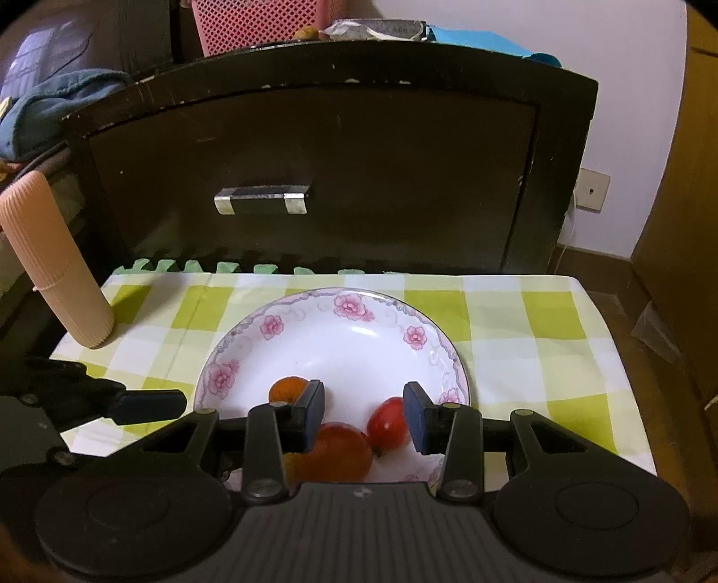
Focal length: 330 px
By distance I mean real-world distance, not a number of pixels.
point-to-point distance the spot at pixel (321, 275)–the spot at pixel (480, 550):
296 millimetres.
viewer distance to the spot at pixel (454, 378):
207 millimetres.
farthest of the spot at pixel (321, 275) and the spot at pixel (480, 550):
The spot at pixel (321, 275).
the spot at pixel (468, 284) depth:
298 millimetres.
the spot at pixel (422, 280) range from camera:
305 millimetres.
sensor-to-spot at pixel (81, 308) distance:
232 millimetres.
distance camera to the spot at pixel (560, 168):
217 millimetres.
